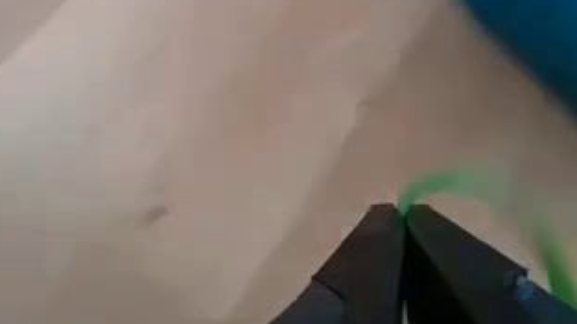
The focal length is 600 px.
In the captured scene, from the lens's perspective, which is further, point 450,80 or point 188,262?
point 450,80

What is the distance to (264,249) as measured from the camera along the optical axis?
19.4 centimetres

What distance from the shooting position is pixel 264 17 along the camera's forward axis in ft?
0.65

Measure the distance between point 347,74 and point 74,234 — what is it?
0.10m

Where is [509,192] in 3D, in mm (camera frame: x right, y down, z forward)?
(98, 13, 255)

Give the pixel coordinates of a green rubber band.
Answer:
[480,192]

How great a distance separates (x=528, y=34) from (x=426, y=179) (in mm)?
75

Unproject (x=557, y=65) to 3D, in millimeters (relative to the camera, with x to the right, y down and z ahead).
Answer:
(116, -42, 246)

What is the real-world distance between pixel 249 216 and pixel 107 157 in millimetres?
47

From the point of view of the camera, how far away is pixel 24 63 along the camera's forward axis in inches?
6.37

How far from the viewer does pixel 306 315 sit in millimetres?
66

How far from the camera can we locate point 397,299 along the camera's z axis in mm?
71

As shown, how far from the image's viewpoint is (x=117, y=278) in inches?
6.72

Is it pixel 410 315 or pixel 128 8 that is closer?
pixel 410 315

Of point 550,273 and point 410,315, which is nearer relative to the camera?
point 410,315

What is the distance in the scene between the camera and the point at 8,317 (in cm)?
15.7

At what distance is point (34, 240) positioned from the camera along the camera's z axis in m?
0.16

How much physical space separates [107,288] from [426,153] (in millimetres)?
126
